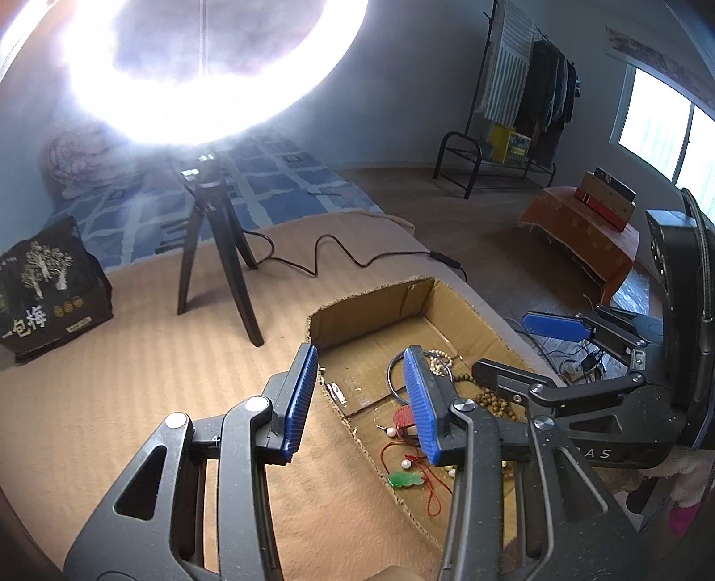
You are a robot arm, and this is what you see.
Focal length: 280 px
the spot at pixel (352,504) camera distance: 0.17 m
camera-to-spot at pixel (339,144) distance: 1.56 m
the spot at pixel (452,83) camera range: 1.55 m
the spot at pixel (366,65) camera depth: 1.26 m
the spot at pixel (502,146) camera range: 1.61 m
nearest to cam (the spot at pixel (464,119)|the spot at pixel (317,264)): the spot at pixel (317,264)
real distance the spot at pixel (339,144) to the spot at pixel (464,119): 1.10 m
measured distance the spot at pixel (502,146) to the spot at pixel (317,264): 1.88 m
